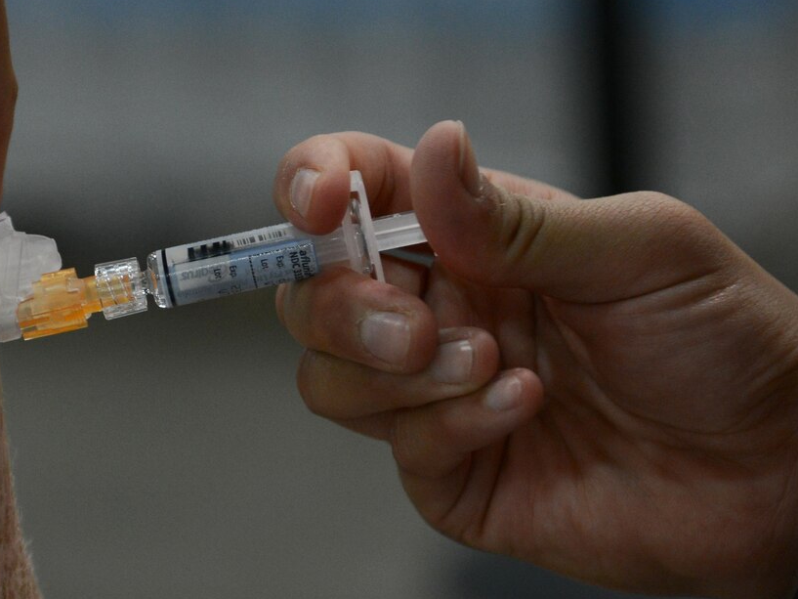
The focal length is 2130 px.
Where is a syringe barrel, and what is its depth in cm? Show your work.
Position in the image: (245, 263)
Edge pixels: (149, 280), (357, 243)
Apparent span = √((357 - 149)² + (280 - 243)²) = 211 px
Actual span ≈ 4.6 cm
Distance = focal length × actual span / apparent span = 2130 × 4.6 / 211 = 46.4 cm
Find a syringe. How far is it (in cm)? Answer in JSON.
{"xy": [171, 269], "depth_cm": 46.0}
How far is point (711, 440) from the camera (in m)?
0.49
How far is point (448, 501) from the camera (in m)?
0.52
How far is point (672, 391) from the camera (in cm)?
47.9
